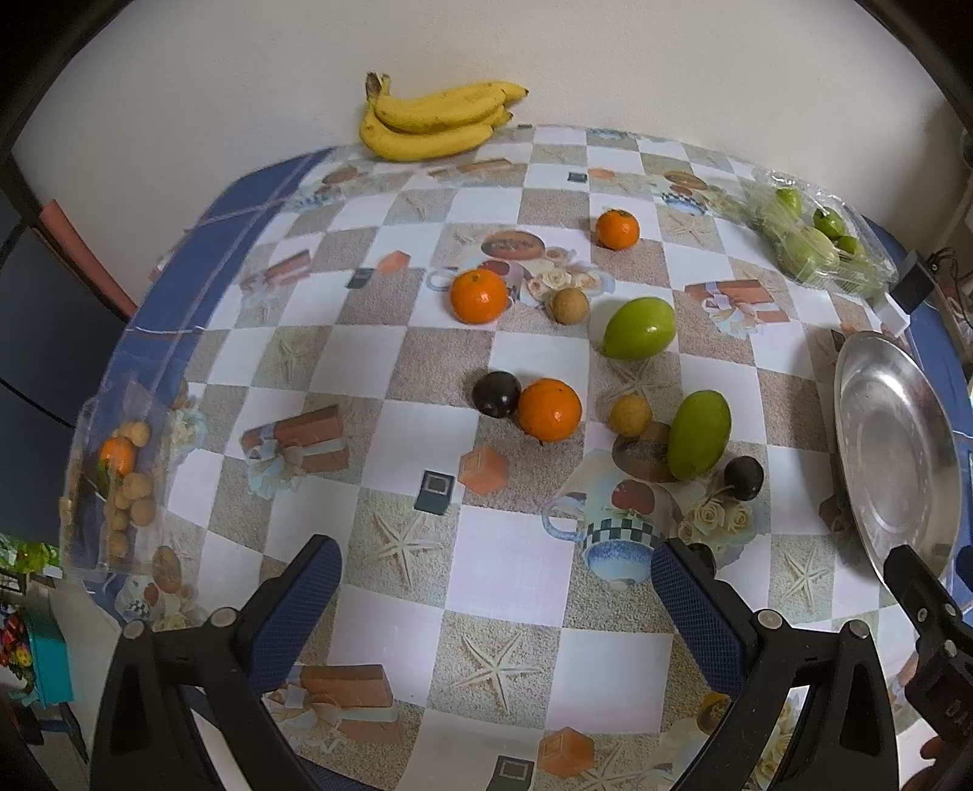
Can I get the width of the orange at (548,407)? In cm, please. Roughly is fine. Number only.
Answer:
4
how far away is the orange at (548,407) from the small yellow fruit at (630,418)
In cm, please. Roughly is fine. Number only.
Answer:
5
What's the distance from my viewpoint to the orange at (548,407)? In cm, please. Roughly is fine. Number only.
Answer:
20
